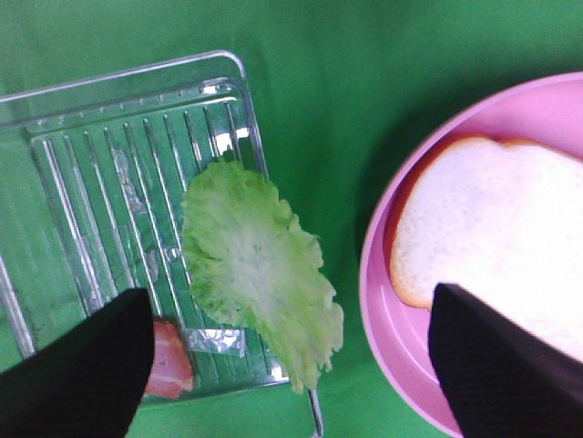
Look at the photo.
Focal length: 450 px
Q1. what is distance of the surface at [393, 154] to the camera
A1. The surface at [393, 154] lies at roughly 24.2 cm from the camera.

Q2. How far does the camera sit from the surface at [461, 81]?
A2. The distance from the camera to the surface at [461, 81] is 23.4 cm.

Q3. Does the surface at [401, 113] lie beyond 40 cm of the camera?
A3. No

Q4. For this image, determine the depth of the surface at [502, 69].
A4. The camera depth at the surface at [502, 69] is 23.2 cm.

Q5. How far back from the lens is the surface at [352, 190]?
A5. The surface at [352, 190] has a depth from the camera of 24.6 cm.

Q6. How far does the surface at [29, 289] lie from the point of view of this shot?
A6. The surface at [29, 289] is at a depth of 26.2 cm.

